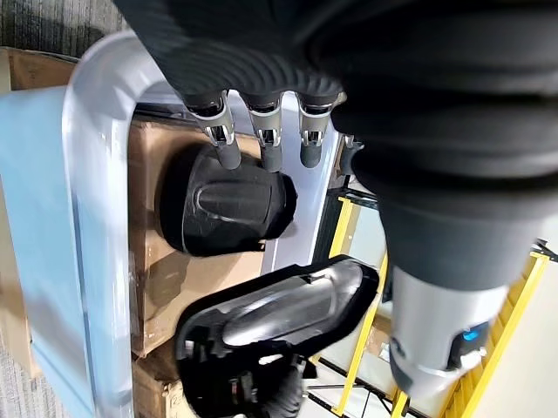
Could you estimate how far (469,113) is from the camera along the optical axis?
4.5cm

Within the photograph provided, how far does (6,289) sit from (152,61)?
0.594 m

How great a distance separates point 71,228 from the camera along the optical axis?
181mm

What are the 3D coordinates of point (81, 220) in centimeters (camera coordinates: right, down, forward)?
(-13.4, -0.3, 18.0)

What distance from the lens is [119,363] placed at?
0.215 m

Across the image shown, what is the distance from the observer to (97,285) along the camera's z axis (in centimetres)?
19.2

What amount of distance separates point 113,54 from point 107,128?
43mm

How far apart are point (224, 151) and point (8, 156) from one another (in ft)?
1.052

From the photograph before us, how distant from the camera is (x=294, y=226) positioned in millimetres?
608

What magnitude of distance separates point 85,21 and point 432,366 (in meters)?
0.866

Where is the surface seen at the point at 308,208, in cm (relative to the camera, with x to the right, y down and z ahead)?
(4.9, -3.5, 58.9)

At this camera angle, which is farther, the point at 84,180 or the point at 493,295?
the point at 84,180

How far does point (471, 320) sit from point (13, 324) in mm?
748

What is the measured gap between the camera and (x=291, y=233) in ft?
2.011

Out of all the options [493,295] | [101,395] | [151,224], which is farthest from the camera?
[151,224]

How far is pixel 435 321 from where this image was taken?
68 mm

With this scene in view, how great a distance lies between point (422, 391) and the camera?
0.261ft

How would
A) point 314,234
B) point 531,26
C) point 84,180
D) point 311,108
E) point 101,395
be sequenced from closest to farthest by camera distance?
point 531,26, point 311,108, point 84,180, point 101,395, point 314,234

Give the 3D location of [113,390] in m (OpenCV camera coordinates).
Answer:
(-0.139, 0.134, 0.220)

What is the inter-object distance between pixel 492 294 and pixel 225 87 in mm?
97

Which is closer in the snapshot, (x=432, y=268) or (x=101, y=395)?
(x=432, y=268)

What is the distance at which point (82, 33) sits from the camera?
1.976ft

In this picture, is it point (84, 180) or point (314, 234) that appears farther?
point (314, 234)
